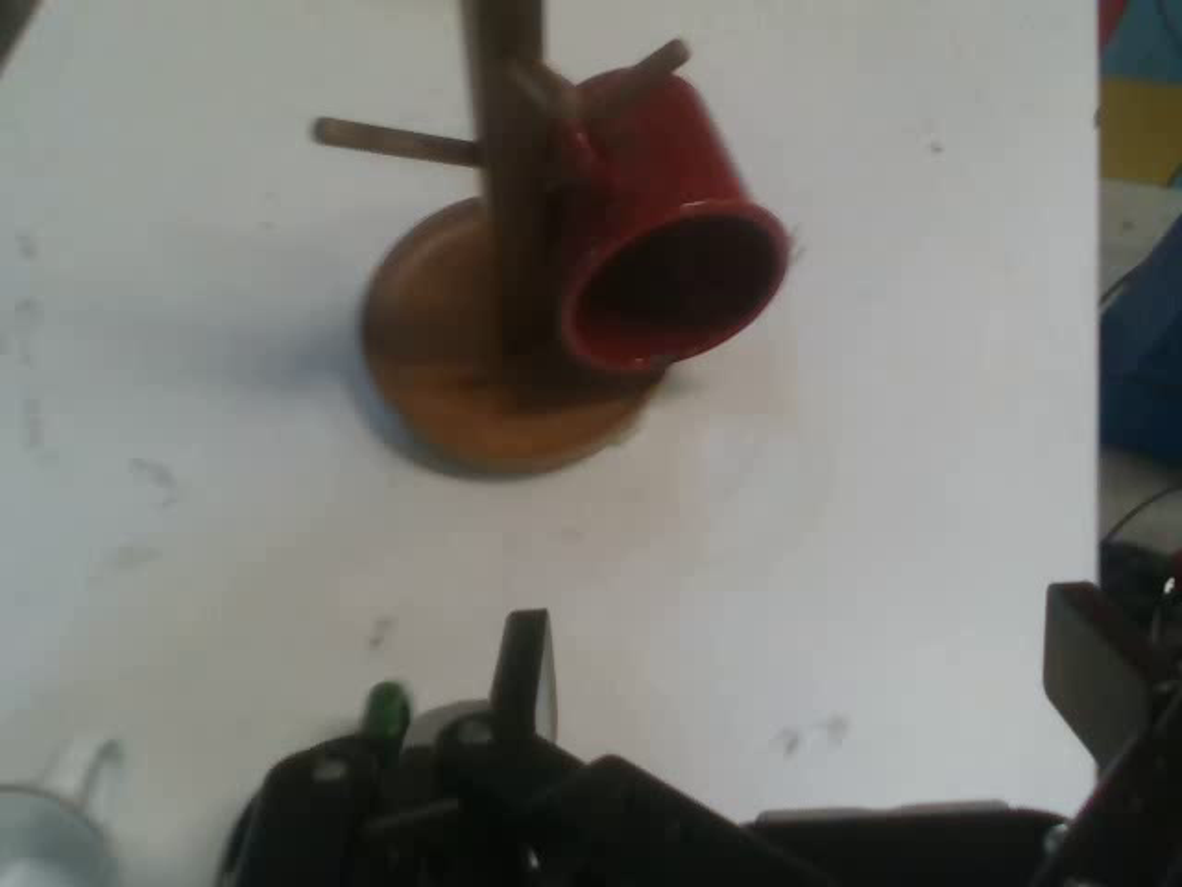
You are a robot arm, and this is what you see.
the handle near [84, 775] distance from viewpoint (inches) = 17.7
true width of the handle near [84, 775] (inches) = 1.1
